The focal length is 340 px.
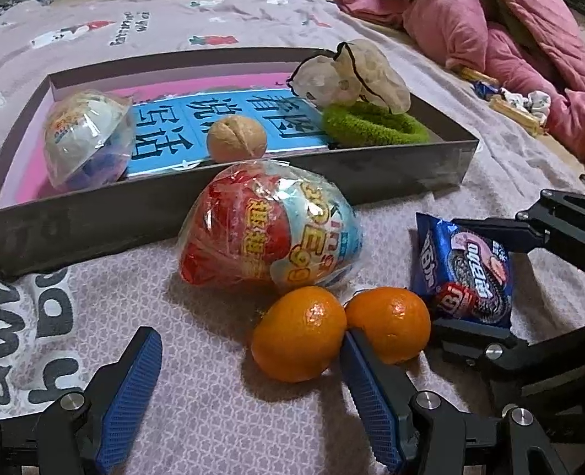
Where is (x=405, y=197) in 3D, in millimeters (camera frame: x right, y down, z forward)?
(70, -25, 203)

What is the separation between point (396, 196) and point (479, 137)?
0.710 feet

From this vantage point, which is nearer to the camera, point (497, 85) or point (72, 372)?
point (72, 372)

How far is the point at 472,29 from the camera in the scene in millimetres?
509

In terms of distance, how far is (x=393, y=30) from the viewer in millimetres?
791

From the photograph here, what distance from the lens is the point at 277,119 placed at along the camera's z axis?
24.8 centimetres

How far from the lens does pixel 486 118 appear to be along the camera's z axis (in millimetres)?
370

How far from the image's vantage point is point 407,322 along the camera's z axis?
0.118 meters

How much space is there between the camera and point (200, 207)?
12.1 cm

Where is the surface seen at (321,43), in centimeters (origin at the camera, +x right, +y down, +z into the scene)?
(5.6, -31.6, 49.1)

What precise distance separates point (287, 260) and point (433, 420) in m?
0.069

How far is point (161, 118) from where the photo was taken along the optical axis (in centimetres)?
23.2

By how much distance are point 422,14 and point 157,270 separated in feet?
2.664

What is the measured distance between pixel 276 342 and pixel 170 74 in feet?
0.946

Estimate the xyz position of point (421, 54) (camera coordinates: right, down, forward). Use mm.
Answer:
(300, -409, 650)

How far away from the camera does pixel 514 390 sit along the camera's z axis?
10.0 cm

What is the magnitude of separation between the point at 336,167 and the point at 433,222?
0.058 metres

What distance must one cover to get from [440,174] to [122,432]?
0.224 meters

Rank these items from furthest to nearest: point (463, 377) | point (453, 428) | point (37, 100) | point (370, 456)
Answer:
point (37, 100), point (463, 377), point (370, 456), point (453, 428)

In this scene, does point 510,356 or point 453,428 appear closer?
point 453,428

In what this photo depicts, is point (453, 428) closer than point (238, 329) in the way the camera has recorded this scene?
Yes

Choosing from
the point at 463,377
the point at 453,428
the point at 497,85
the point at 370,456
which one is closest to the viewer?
the point at 453,428

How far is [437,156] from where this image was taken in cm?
19.8
